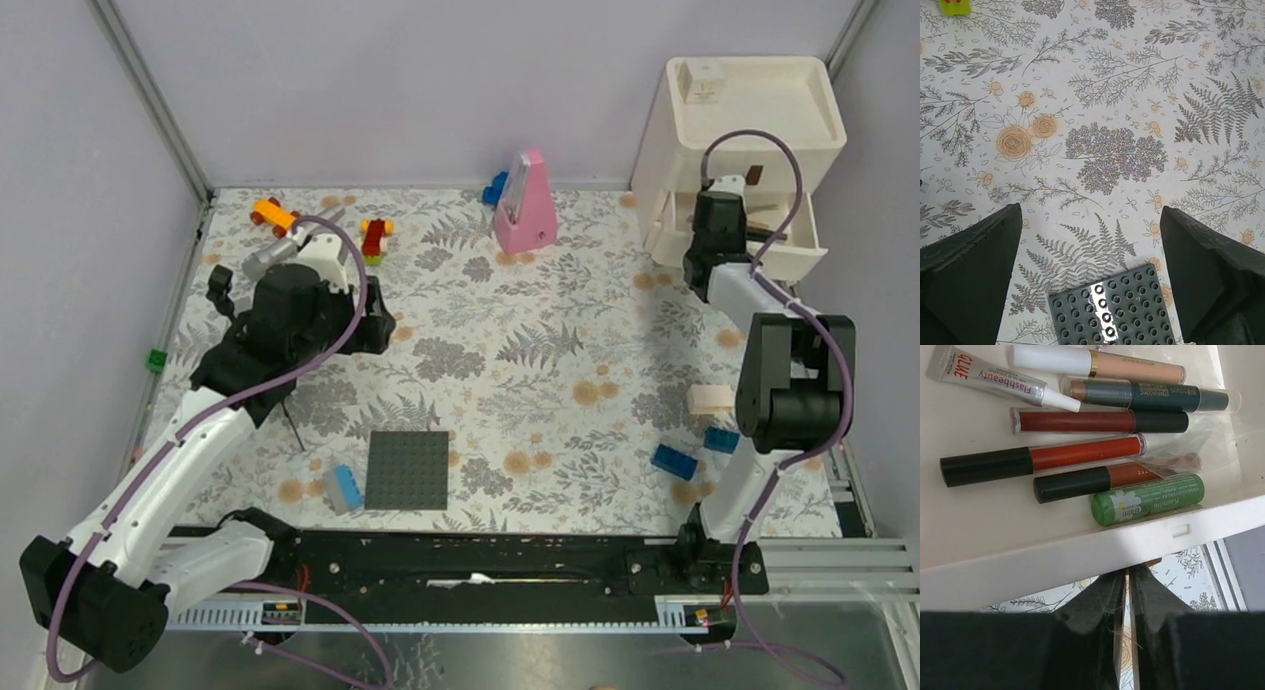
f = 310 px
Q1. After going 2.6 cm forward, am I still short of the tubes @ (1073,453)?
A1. Yes.

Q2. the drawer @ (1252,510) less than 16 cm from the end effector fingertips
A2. Yes.

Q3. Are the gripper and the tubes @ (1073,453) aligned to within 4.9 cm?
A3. Yes.

